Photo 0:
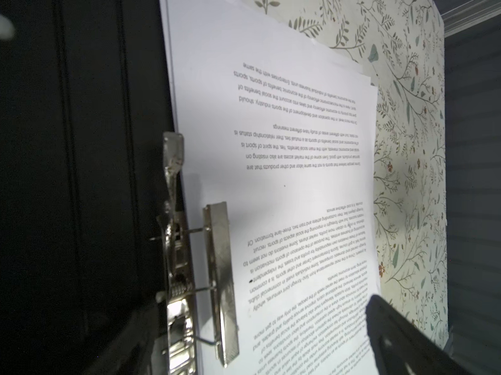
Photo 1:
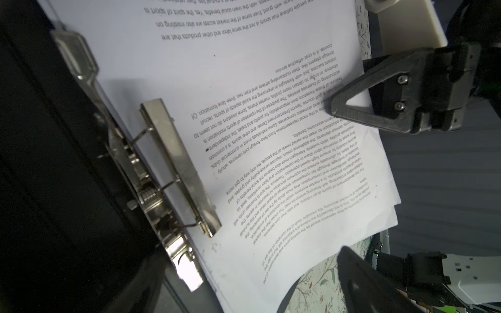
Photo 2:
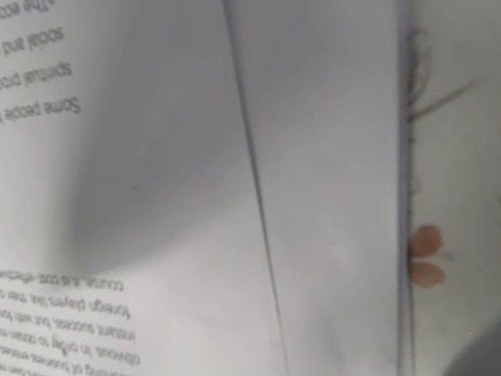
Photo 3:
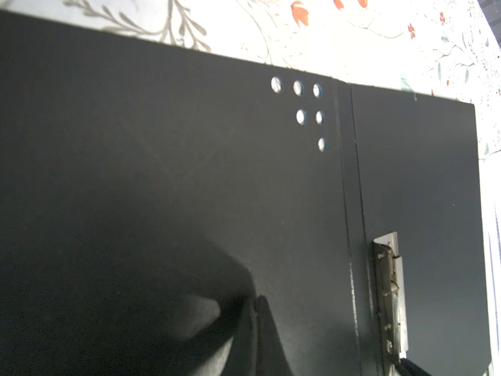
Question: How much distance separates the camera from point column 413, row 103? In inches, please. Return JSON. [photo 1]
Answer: {"estimate_in": 6.1}

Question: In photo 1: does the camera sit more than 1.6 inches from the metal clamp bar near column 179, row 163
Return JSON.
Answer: {"estimate": true}

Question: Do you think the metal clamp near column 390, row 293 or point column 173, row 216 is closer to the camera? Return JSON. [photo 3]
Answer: {"estimate": "point column 173, row 216"}

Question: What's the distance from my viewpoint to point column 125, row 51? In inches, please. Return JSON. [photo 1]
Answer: {"estimate_in": 3.4}

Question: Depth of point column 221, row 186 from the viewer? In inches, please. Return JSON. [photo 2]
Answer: {"estimate_in": 3.8}

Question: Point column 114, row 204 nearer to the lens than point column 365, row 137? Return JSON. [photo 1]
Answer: {"estimate": true}

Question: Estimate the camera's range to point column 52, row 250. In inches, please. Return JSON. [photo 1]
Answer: {"estimate_in": 2.7}

